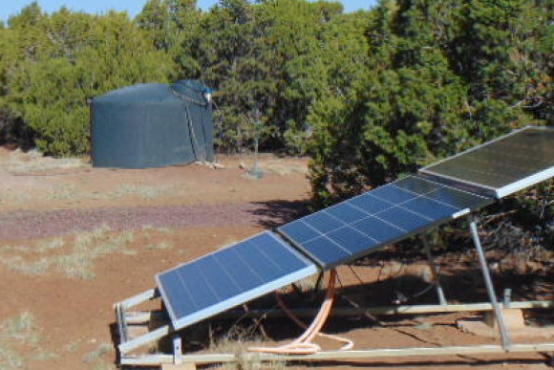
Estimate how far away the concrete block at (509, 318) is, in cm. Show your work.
Opposite edges: (484, 320), (524, 318)
True span ≈ 35.7 cm
Span in the image = √((524 - 484)² + (320 - 318)²) = 40 px
Focal length ≈ 840 px
Distance = focal length × true span / span in the image = 840 × 35.7 / 40 = 749.7 cm
